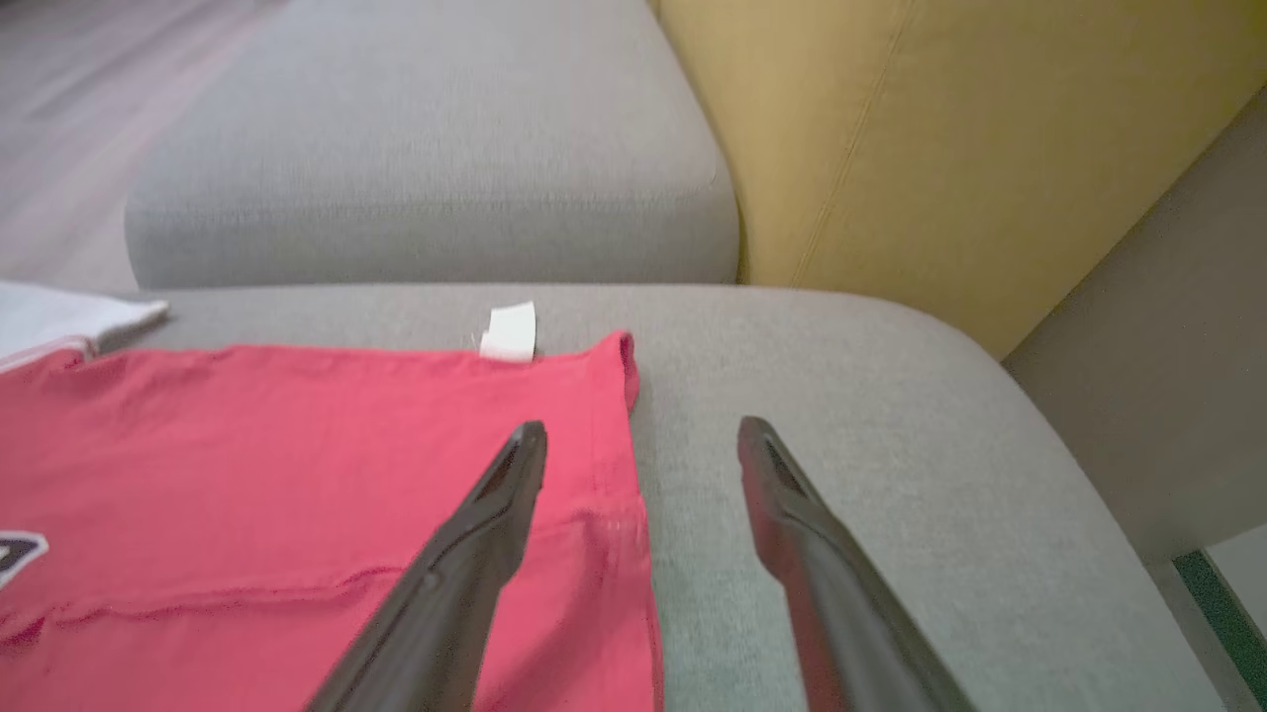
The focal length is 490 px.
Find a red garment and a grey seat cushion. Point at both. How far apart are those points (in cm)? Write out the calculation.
Red garment: pixel (235, 481), depth ≈ 18.7 cm
Grey seat cushion: pixel (429, 139), depth ≈ 41.0 cm
Gap in the image plane ≈ 25.2 cm
Depth gap = 41.0 - 18.7 = 22.3 cm
Total distance = √(gap in the image plane² + depth gap²) = √(25.2² + 22.3²) = 33.7 cm
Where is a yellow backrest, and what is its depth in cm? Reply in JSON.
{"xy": [961, 134], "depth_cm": 31.8}
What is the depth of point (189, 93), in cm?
119.4
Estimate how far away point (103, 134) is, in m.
1.061
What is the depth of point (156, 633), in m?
0.149
